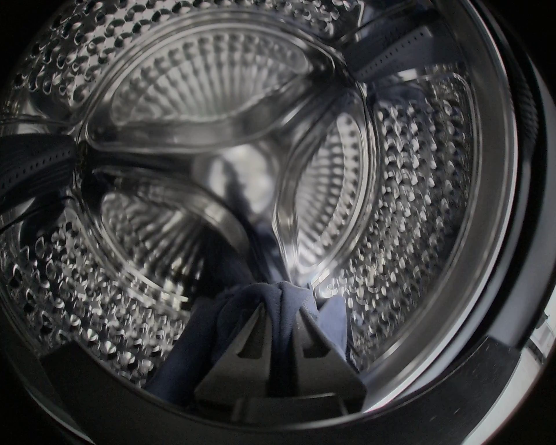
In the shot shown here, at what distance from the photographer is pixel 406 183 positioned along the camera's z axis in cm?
20.6

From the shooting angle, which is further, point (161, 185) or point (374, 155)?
point (374, 155)

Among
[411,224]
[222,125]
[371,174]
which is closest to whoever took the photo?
[222,125]

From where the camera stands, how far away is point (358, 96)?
0.639ft

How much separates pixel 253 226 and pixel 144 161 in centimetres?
16.5

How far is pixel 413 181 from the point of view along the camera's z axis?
0.19 m

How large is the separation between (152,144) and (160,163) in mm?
26

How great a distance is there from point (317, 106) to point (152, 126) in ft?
0.72

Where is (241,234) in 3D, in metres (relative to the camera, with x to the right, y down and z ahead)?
(-0.047, 0.016, 0.192)

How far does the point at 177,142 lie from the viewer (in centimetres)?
14.2

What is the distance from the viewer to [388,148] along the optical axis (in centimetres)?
21.6

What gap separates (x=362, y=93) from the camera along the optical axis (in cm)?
19.3

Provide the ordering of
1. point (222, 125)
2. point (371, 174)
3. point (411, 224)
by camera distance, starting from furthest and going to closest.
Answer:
point (371, 174) → point (411, 224) → point (222, 125)

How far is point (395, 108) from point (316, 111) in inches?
5.55

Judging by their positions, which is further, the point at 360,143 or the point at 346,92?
the point at 360,143

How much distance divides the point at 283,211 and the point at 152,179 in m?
0.18

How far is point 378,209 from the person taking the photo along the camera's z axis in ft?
0.86

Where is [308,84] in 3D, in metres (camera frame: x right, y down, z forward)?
(0.045, -0.202, 0.170)

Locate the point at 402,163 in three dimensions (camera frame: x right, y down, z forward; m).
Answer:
(0.214, -0.101, 0.204)

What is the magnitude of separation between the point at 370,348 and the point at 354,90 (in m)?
0.50

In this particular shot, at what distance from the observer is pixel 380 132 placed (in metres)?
0.21

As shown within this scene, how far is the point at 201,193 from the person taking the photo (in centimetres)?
17.2

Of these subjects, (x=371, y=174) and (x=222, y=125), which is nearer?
(x=222, y=125)
